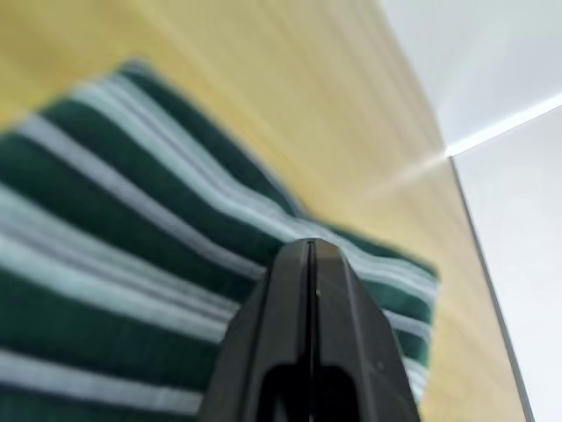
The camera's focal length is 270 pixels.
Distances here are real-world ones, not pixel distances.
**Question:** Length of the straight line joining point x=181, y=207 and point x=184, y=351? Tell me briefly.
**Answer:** I'd say 4.9 cm.

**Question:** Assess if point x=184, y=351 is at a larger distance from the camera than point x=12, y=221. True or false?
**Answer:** true

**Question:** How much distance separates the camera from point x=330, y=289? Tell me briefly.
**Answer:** I'd estimate 6.7 cm.

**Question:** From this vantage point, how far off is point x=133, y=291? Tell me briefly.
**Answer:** 7.7 cm.

